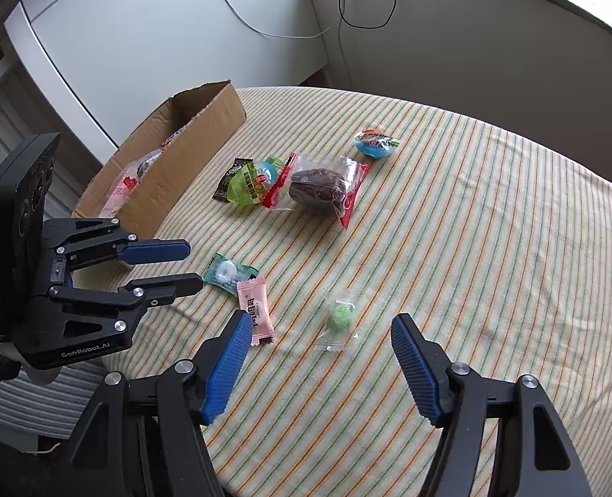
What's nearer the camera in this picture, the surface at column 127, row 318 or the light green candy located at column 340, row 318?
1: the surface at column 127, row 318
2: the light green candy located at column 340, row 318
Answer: 1
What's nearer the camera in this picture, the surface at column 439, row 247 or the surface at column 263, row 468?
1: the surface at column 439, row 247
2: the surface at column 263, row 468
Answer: 2
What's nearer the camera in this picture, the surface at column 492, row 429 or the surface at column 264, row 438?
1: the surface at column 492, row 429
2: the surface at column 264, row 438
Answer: 1
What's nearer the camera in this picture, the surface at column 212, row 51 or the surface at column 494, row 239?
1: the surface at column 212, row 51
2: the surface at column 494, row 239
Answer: 2
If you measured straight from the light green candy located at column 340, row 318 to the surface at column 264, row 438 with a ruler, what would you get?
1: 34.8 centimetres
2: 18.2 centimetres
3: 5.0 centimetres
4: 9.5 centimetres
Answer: 4
